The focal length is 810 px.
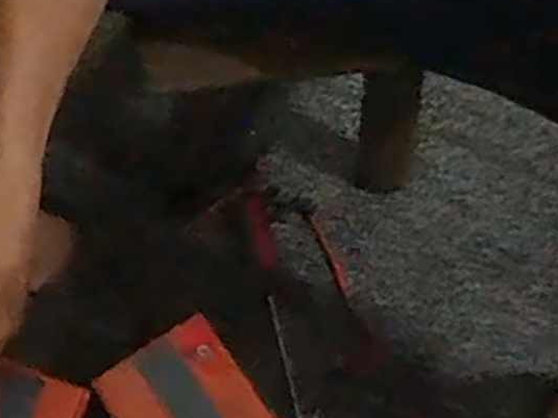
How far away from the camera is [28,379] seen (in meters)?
0.451

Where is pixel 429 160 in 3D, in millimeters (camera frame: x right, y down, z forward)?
(128, -42, 713)

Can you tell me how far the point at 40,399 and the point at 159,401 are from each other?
6.8 cm

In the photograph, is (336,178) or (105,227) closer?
(105,227)

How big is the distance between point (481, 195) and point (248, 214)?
0.652 ft

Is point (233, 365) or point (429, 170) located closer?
point (233, 365)

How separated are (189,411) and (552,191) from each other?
398 millimetres

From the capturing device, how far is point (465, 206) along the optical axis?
0.704m

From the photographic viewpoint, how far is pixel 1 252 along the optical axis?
1.271 feet

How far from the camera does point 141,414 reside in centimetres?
45.1

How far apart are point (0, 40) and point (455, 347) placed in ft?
1.460

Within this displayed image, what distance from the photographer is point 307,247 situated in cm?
68.5

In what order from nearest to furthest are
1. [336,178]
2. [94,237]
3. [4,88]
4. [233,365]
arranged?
[4,88] < [233,365] < [94,237] < [336,178]

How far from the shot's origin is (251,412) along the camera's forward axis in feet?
1.510

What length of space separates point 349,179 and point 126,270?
0.205 metres

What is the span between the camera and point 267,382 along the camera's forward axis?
649mm

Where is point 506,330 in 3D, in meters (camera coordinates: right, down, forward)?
(0.182, 0.098, 0.672)

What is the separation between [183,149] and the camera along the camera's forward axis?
2.144 ft

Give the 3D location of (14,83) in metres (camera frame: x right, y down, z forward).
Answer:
(-0.127, -0.060, 0.380)

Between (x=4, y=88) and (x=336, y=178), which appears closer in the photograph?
(x=4, y=88)

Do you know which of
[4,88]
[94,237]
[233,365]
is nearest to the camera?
[4,88]

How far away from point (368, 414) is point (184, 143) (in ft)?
0.863

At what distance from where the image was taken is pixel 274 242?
0.679 m
